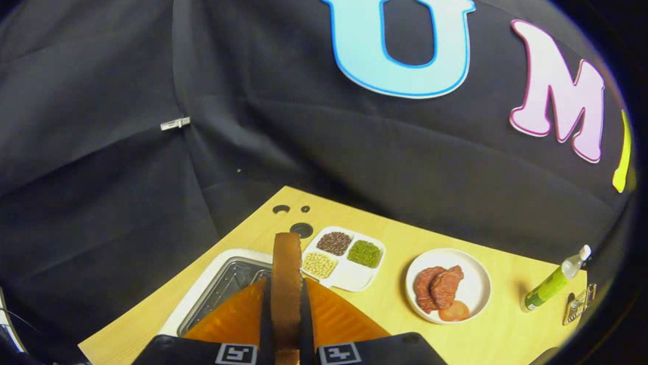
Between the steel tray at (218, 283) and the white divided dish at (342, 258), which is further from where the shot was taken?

the white divided dish

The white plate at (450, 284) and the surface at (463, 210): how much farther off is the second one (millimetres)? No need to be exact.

approx. 149 mm

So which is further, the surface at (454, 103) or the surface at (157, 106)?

the surface at (157, 106)

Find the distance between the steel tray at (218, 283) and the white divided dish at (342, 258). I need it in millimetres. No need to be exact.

approx. 267 mm

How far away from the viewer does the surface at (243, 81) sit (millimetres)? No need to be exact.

approx. 595 mm

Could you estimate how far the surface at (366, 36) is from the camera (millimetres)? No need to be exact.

approx. 401 mm

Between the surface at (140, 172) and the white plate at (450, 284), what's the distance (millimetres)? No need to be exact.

approx. 866 mm

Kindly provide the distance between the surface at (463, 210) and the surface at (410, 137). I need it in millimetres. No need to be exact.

approx. 247 mm

